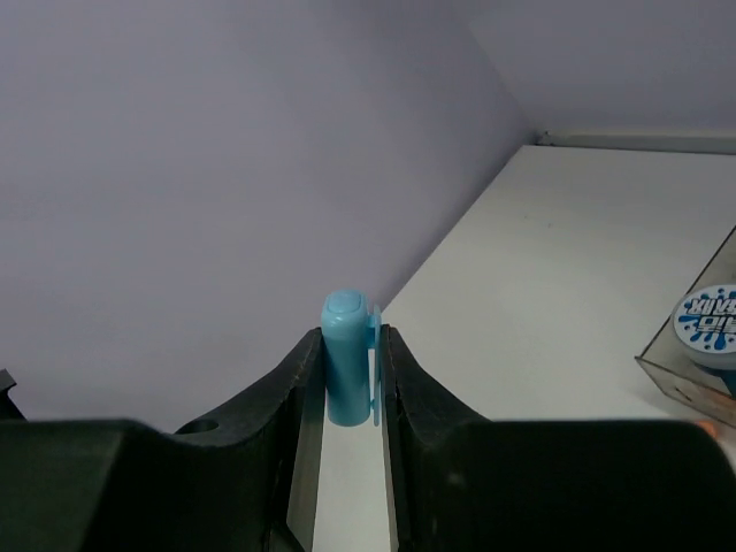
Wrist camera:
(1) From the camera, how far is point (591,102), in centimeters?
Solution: 62.8
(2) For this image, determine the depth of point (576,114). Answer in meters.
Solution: 0.669
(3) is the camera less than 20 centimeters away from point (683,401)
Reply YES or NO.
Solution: NO.
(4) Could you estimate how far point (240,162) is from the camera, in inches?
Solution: 24.8
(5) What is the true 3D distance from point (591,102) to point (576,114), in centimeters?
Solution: 4.2
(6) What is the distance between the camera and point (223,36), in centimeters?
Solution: 57.8
